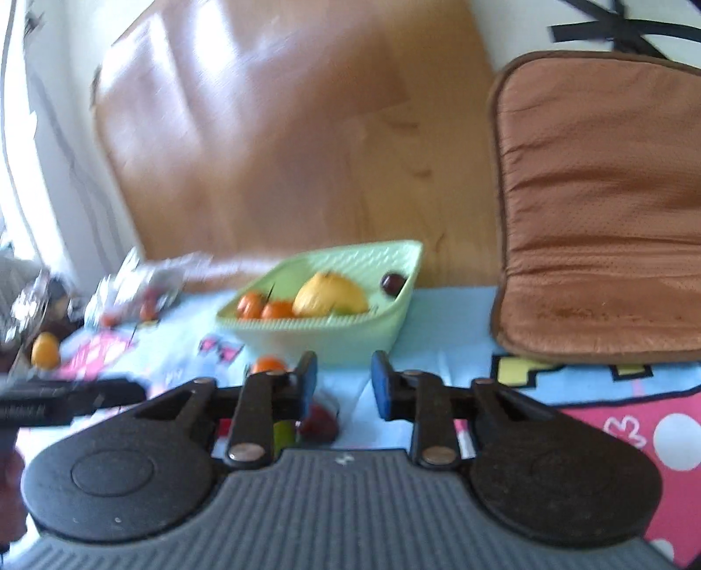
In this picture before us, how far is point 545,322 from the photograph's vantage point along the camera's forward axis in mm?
211

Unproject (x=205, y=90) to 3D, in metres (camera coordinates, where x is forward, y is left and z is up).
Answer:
(0.385, 0.198, 0.275)

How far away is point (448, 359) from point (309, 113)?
29.7cm

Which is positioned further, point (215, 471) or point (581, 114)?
point (581, 114)

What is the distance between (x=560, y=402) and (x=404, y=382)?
0.402 ft

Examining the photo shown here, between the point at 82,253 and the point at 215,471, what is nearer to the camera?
the point at 215,471

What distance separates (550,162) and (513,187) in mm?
47

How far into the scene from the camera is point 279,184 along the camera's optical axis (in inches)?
16.39

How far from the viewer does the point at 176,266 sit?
0.51 meters

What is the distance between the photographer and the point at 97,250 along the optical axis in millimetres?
696

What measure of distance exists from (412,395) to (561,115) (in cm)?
28.9

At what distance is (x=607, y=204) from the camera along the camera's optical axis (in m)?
0.23

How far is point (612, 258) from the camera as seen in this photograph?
238mm

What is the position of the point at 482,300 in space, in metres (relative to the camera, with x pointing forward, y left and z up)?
(0.298, -0.137, -0.019)

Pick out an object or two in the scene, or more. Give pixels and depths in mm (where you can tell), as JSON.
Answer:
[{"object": "bowl", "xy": [324, 338], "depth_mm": 230}, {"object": "red fruit", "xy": [322, 421], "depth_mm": 180}, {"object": "yellow fruit", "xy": [44, 349]}, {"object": "dark grape", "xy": [393, 283]}]

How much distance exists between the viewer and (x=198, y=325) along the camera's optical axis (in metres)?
0.40

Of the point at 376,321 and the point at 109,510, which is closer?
the point at 109,510

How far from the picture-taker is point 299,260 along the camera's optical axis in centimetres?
39.9
